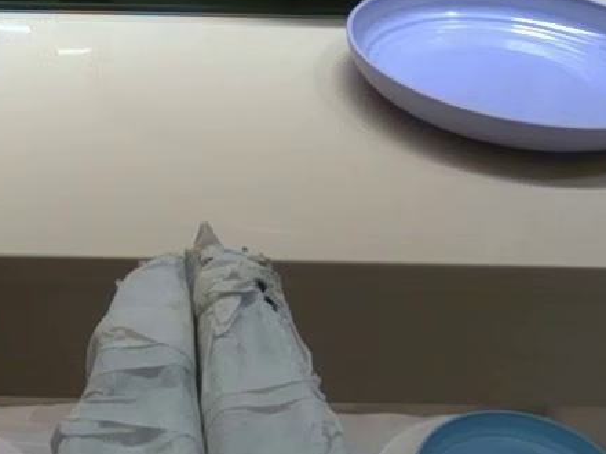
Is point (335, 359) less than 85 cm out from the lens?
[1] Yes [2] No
[1]
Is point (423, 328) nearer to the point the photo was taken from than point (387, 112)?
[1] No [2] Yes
[2]
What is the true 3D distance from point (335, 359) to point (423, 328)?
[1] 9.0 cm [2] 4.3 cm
[2]
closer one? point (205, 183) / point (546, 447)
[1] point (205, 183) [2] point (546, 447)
[1]
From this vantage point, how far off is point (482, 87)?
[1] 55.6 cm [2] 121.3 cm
[1]
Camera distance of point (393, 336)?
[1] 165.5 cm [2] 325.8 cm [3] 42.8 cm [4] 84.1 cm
[3]
